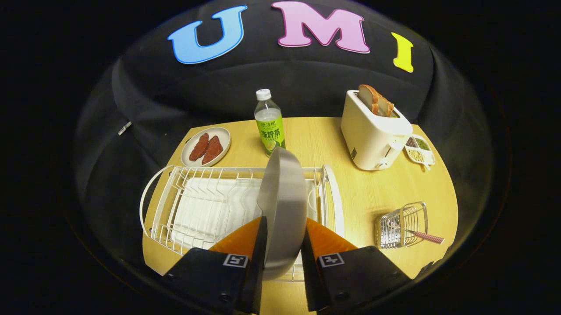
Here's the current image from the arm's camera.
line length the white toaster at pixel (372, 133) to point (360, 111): 7 centimeters.
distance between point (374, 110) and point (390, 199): 25 centimeters.
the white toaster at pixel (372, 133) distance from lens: 25 centimeters.
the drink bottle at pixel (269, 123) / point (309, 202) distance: 21 centimeters.
